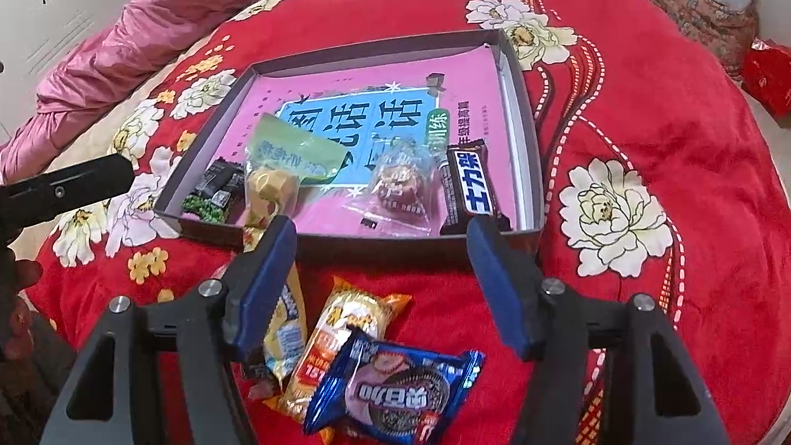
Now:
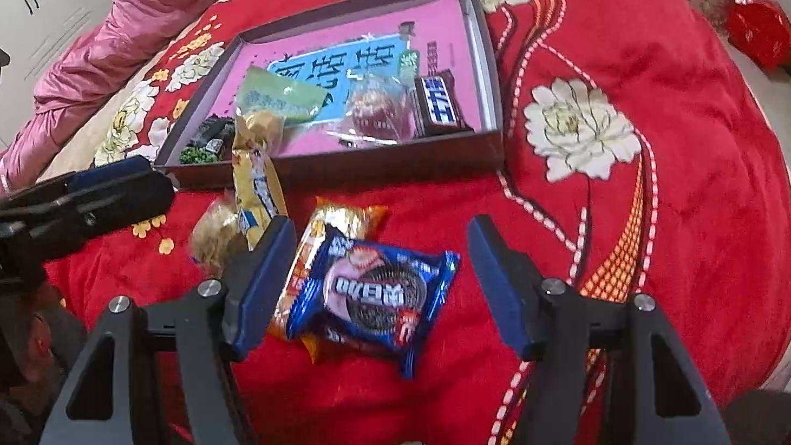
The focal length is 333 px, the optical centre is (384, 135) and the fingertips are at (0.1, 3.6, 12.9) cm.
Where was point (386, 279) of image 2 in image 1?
[410, 383]
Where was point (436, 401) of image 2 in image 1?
out of view
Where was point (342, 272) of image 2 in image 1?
[366, 378]
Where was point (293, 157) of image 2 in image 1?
[311, 235]
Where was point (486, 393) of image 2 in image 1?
out of view
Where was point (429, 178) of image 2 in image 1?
[457, 267]
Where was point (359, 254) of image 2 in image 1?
[384, 359]
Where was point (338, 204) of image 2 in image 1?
[357, 289]
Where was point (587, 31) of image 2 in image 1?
[625, 102]
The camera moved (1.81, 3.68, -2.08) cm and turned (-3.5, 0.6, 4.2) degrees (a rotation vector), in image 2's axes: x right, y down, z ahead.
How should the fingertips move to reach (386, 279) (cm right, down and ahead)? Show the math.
In image 1: (410, 383)
Lens distortion: too large to triangulate
Estimated depth ≈ 15.0 cm
Right of the camera ≈ 0.1 cm
Down from the camera ≈ 7.0 cm
From the fingertips = (right, down, depth) - fingertips = (0.1, 7.0, 15.0) - (0.1, 3.6, 12.9) = (0.0, 3.4, 2.1) cm
Between the fingers? no
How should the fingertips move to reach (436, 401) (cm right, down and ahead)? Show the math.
In image 1: out of view, so can't triangulate
Estimated depth ≈ 12.1 cm
Right of the camera ≈ 2.5 cm
Down from the camera ≈ 12.9 cm
From the fingertips = (right, down, depth) - fingertips = (2.5, 12.9, 12.1) - (0.1, 3.6, 12.9) = (2.4, 9.3, -0.8) cm
Between the fingers? no
